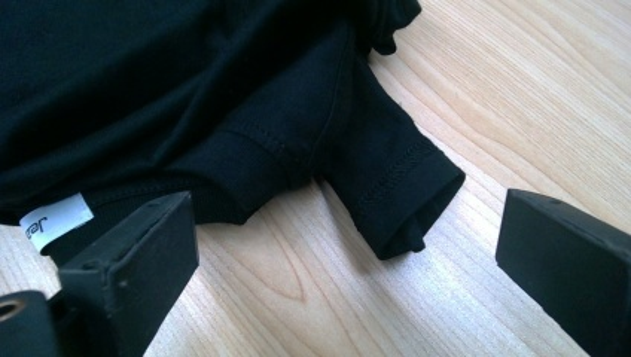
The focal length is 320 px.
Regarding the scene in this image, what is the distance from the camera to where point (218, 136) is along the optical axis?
11.2 cm

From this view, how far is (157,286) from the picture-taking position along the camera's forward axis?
0.070 m

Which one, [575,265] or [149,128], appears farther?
[149,128]

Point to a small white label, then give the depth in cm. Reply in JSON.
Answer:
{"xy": [54, 219], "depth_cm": 11.3}

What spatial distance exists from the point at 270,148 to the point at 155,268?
0.163ft

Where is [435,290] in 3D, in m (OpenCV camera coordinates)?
(0.050, 0.046, 0.133)

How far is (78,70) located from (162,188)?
4.7 centimetres

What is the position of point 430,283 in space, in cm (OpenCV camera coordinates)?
(4.9, 4.3, 13.4)

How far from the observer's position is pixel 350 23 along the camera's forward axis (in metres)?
0.126

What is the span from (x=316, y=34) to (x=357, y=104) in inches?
1.46

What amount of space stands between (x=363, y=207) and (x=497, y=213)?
7.1cm

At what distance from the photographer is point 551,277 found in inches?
2.93

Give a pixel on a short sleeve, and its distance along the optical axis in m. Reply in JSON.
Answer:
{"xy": [395, 188], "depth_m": 0.124}

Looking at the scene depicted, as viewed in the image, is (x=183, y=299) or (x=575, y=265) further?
(x=183, y=299)

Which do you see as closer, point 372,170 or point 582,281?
point 582,281

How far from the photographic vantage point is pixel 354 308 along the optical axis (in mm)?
127

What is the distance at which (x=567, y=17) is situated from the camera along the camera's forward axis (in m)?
0.217

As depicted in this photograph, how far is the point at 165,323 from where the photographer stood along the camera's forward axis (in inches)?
4.62

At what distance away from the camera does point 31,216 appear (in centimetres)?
11.4
